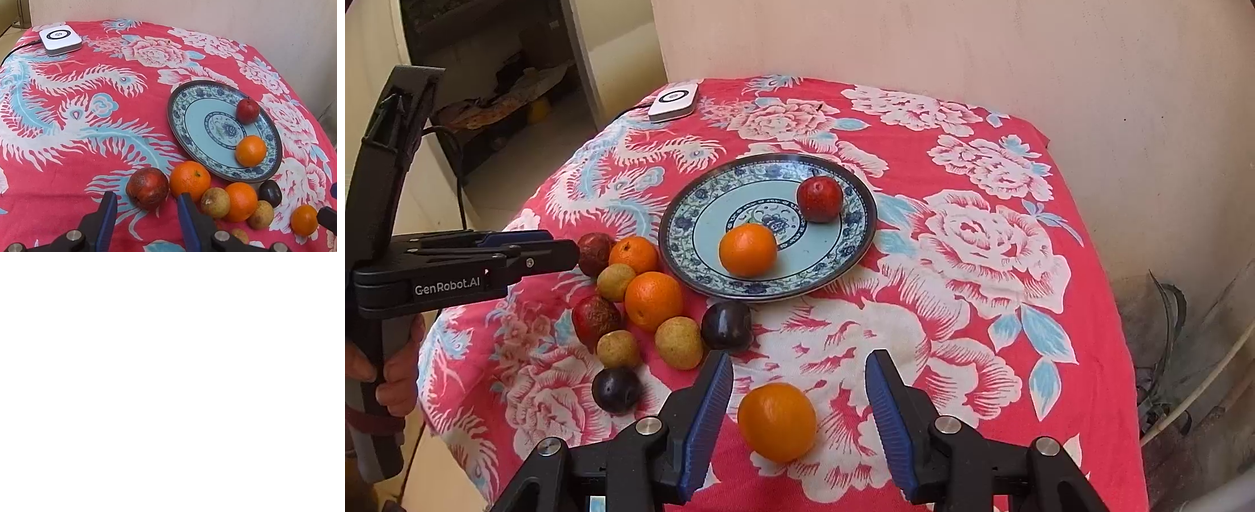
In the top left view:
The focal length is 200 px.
**Jaw opening for the mottled dark-red round fruit at column 148, row 188, in cm?**
3.1

**Depth of the mottled dark-red round fruit at column 148, row 188 from the viewer, in cm?**
13.6

